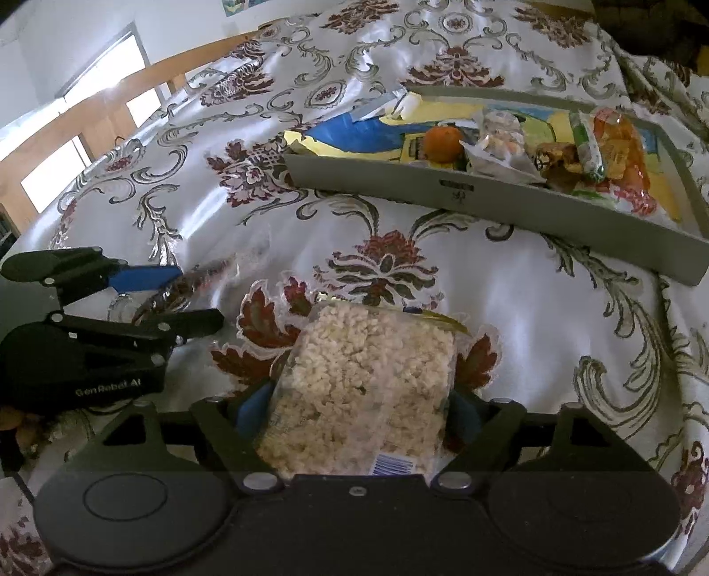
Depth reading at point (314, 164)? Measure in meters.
0.262

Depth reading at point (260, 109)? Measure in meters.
0.423

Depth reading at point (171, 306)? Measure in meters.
0.189

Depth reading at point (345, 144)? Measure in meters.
0.319

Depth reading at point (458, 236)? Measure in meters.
0.211

